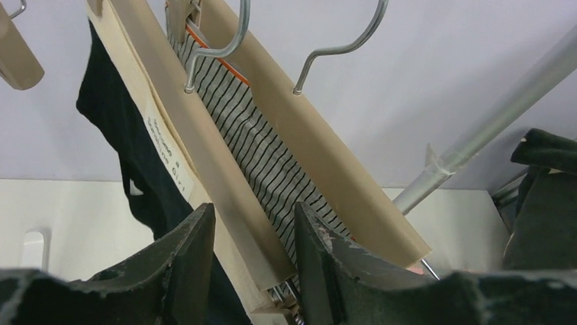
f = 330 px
1. In this image, is the tan clip at pixel [180, 2] less than 30 cm from the tips of the fingers?
yes
